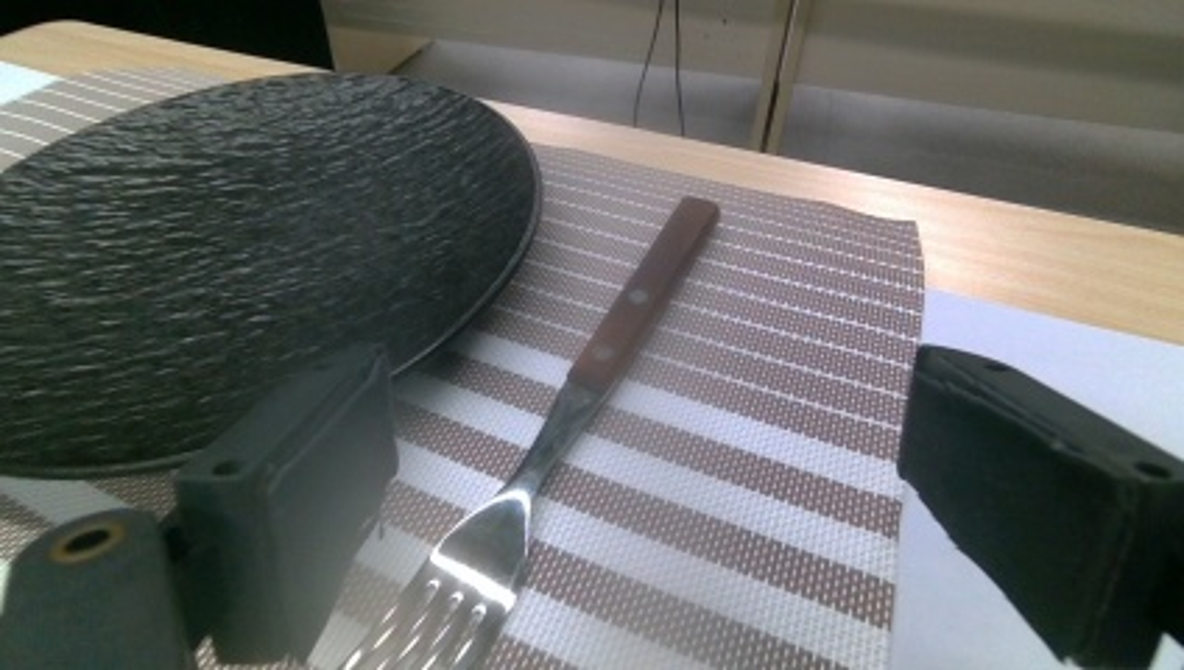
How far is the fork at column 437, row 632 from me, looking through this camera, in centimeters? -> 13.3 cm.
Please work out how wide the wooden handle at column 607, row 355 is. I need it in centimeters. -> 1.5 cm.
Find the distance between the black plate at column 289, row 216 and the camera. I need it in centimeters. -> 22.4 cm.
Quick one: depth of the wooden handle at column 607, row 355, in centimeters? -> 17.8 cm.
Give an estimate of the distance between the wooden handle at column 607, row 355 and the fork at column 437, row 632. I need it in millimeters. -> 84 mm.
